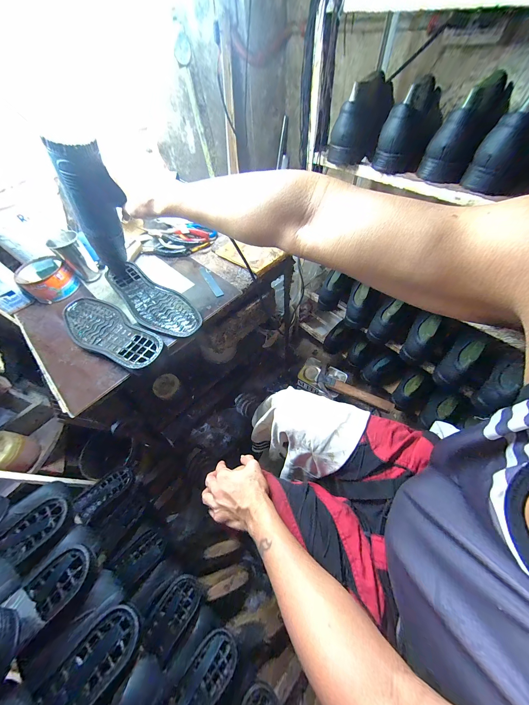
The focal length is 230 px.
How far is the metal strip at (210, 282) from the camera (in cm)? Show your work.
Edge pixels: (201, 267), (220, 297)
True size: about 8.6 cm
Size in the image = sqrt((220 - 201)^2 + (297 - 267)^2) = 36 px
Depth = focal length * true size / size in the image = 230 * 8.6 / 36 = 54.9 cm
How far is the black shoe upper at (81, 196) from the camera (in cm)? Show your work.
Edge pixels: (57, 142), (121, 275)
True size: about 27.9 cm
Size in the image = sqrt((121 - 57)^2 + (275 - 142)^2) = 148 px
Depth = focal length * true size / size in the image = 230 * 27.9 / 148 = 43.4 cm
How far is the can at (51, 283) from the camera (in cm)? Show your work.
Edge pixels: (29, 262), (67, 298)
True size: about 12.5 cm
Size in the image = sqrt((67 - 29)^2 + (298 - 262)^2) = 52 px
Depth = focal length * true size / size in the image = 230 * 12.5 / 52 = 55.3 cm
